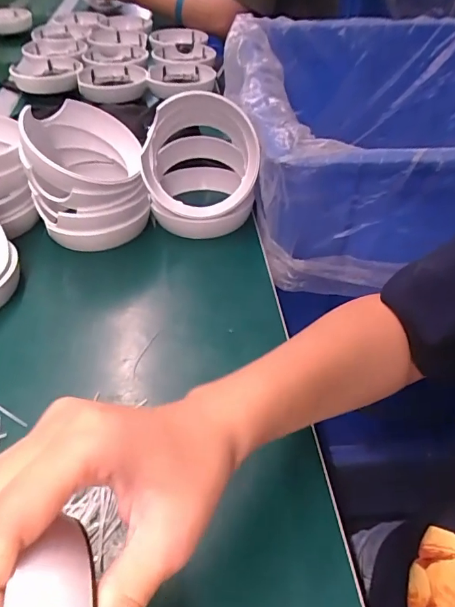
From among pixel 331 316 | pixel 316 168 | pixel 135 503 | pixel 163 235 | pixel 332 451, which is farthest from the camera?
pixel 163 235

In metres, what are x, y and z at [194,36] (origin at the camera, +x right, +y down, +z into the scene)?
(-0.068, -0.548, 0.925)

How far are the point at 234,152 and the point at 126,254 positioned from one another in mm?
172

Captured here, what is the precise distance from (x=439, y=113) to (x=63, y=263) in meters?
0.685

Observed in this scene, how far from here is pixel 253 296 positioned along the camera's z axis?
0.437 metres

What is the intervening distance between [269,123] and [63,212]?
0.695ft

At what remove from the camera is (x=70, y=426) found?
0.154m

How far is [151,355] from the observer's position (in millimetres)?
368

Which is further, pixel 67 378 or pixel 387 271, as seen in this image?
pixel 387 271

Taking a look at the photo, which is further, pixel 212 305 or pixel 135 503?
pixel 212 305

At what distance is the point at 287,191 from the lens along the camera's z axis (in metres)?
0.402

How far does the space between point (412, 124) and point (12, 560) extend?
851mm

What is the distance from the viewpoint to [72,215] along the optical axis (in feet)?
1.431

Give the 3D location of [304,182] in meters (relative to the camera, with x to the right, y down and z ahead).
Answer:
(0.067, -0.105, 0.391)

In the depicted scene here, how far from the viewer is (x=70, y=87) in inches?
29.76

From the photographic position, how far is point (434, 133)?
79.6 centimetres

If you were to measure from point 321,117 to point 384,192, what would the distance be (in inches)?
16.28

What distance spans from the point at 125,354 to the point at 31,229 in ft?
0.657

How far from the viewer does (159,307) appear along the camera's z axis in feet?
1.330

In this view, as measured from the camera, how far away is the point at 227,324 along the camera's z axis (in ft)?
1.315

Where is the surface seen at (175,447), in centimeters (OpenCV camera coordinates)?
(-1.9, 5.2, 16.4)

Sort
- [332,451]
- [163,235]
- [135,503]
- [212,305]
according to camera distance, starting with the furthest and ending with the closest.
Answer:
[163,235], [212,305], [332,451], [135,503]

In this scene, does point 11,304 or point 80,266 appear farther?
point 80,266
